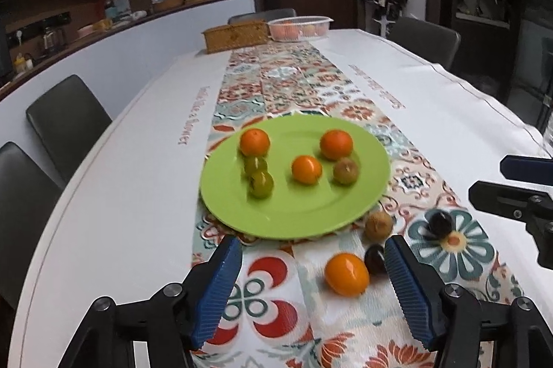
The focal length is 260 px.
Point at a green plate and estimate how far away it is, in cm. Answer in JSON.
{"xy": [295, 211], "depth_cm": 25.9}
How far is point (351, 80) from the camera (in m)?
0.55
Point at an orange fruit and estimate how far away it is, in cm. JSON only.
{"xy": [345, 271], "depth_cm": 18.5}
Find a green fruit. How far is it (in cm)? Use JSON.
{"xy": [260, 180], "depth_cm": 26.6}
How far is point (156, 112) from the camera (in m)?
0.51
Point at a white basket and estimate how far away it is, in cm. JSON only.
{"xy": [295, 28], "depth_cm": 91.6}
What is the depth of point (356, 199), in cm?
25.4
